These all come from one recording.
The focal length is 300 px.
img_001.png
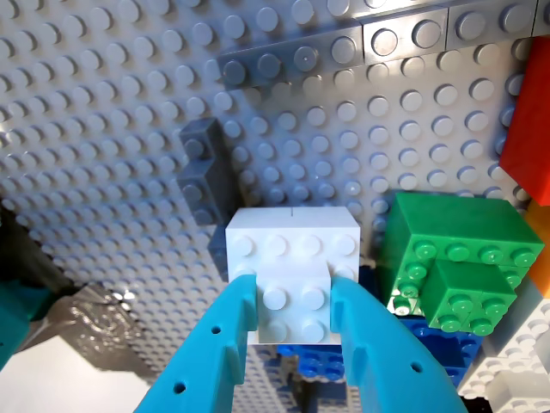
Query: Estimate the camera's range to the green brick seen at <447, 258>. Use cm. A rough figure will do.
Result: I'd estimate 7 cm.
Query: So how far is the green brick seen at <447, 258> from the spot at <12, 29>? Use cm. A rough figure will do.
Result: Looks like 12 cm.
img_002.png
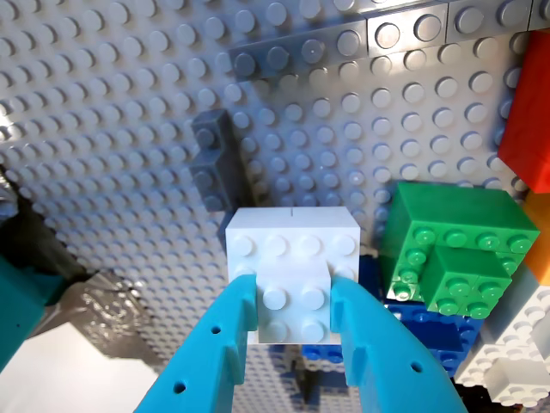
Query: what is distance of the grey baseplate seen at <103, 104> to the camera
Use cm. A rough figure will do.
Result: Around 9 cm.
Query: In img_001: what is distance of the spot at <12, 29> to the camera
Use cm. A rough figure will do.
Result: The spot at <12, 29> sits about 7 cm away.
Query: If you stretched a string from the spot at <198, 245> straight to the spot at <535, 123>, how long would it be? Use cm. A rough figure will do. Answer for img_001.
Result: The distance is about 10 cm.
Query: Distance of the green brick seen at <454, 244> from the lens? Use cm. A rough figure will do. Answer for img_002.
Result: It's about 7 cm away.
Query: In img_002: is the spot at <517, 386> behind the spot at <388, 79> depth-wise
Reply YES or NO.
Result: YES
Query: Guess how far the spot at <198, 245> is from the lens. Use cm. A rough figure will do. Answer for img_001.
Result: It's 11 cm away.
